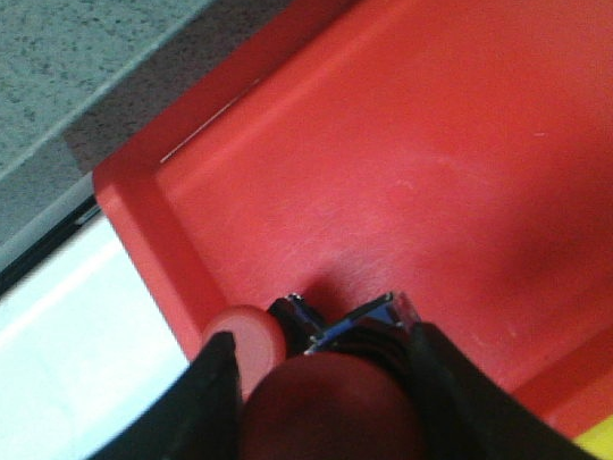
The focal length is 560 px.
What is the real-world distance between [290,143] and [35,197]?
5.18 inches

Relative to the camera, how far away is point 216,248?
0.319m

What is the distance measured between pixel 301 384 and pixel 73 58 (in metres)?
0.210

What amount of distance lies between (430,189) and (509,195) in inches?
1.50

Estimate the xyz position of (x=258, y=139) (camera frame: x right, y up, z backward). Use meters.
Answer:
(-0.027, 0.052, -0.318)

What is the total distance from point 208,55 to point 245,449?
20.5cm

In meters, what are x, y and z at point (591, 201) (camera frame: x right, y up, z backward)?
(0.135, 0.013, -0.263)

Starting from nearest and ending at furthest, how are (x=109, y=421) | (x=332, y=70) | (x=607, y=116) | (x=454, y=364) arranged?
(x=454, y=364)
(x=607, y=116)
(x=332, y=70)
(x=109, y=421)

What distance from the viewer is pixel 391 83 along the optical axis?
11.72 inches

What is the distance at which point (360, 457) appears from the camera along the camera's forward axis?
9.0 centimetres

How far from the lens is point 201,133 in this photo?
327 mm

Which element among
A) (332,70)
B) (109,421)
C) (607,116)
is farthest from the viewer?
(109,421)

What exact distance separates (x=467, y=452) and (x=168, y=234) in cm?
26.1

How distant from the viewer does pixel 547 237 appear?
267 mm

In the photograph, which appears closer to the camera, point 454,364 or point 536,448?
point 536,448

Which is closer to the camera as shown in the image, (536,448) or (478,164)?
(536,448)

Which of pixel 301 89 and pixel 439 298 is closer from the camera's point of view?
pixel 439 298

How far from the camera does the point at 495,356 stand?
0.880 feet

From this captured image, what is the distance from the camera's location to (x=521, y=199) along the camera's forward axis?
0.272 meters

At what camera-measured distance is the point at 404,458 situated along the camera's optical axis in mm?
92

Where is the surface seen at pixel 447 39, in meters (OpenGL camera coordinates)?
(0.074, 0.100, -0.291)

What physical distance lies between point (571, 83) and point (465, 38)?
57 mm

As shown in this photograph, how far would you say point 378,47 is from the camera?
0.991 ft
